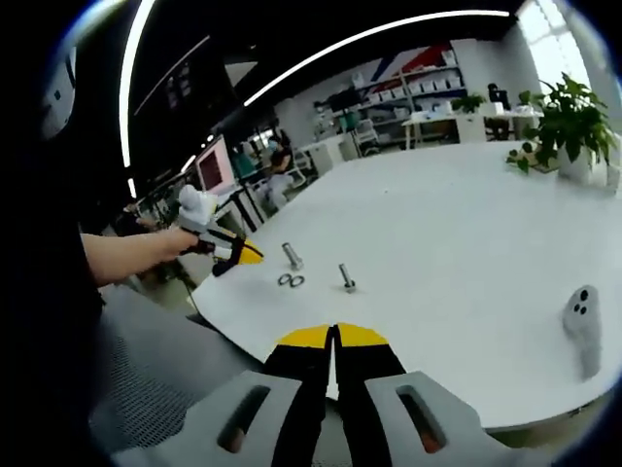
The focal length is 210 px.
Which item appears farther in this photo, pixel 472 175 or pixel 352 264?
pixel 472 175

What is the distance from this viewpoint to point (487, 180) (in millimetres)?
476

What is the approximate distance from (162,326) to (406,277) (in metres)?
0.435

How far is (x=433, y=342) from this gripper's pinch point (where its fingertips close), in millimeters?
177

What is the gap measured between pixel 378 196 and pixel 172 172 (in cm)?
552.6

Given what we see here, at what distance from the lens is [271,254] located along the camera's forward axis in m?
0.583

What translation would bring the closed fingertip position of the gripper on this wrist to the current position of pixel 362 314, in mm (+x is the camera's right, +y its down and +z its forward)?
(47, 74, 172)

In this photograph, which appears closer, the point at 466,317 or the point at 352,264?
the point at 466,317

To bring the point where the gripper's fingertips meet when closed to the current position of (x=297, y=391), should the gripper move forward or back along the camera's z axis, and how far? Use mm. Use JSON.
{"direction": "back", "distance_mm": 75}

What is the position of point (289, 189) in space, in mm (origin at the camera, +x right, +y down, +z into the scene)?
(-474, -555, 2600)

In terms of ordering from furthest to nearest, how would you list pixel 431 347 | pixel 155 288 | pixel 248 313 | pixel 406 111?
pixel 406 111 → pixel 155 288 → pixel 248 313 → pixel 431 347

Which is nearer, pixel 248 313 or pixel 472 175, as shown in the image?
pixel 248 313

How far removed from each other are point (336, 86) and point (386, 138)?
2070 mm

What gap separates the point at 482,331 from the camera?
18.6 centimetres

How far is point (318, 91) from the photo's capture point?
15.940 feet

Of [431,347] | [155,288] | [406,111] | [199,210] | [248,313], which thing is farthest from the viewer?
[406,111]

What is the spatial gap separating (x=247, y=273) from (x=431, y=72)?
5595 mm

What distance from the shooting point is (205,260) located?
1985 millimetres

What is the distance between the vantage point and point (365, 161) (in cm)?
114.3

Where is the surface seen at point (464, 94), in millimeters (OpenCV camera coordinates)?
(3280, -3250, 3199)

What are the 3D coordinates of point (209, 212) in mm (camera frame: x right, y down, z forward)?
(-210, -35, 328)

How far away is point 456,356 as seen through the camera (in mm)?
179

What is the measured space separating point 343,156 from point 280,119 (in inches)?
113.10

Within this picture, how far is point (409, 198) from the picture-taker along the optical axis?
563mm

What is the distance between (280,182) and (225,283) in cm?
213.7

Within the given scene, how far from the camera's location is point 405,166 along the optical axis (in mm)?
818

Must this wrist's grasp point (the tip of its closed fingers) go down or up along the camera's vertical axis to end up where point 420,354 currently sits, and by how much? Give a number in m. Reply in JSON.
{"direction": "down", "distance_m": 0.100}
